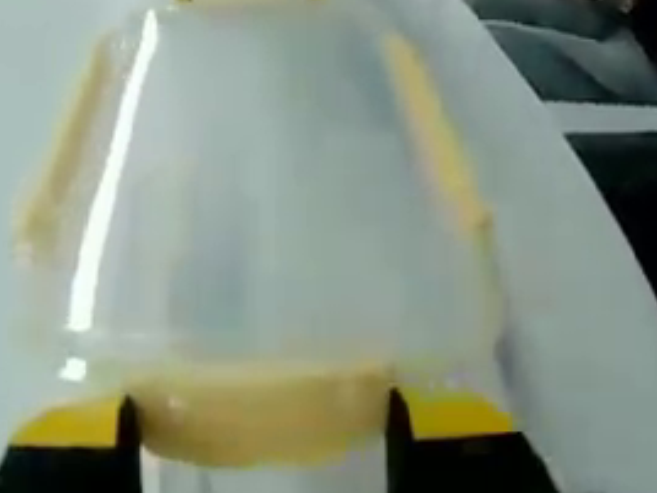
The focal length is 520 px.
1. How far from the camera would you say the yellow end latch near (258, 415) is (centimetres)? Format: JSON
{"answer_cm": 11.3}
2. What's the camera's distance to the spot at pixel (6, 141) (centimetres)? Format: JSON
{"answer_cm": 34.2}
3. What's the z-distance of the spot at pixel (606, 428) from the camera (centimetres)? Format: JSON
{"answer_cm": 22.2}
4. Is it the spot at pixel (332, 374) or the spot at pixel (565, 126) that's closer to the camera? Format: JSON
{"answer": "spot at pixel (332, 374)"}
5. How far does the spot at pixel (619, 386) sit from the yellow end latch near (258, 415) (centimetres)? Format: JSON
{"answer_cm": 21.2}
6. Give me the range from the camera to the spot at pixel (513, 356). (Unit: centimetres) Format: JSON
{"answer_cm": 24.9}
